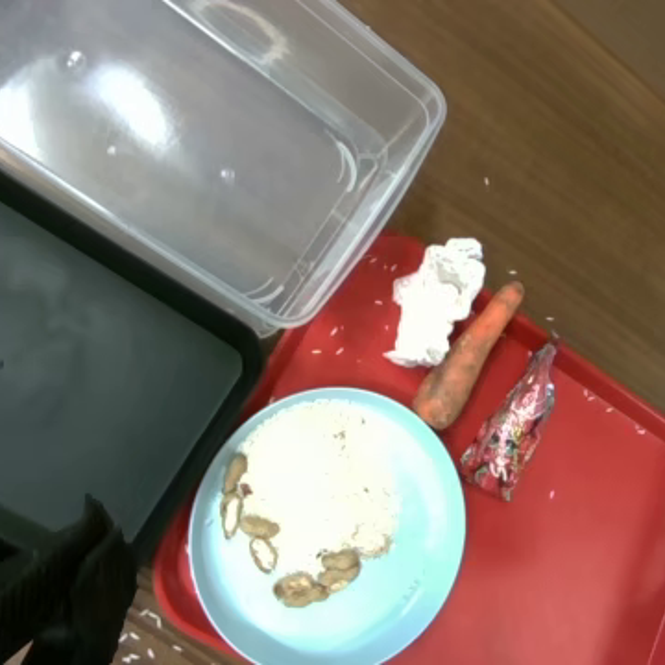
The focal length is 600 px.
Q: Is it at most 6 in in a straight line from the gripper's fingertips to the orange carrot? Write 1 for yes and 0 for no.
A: 0
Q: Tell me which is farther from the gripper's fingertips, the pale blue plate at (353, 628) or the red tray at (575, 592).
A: The red tray
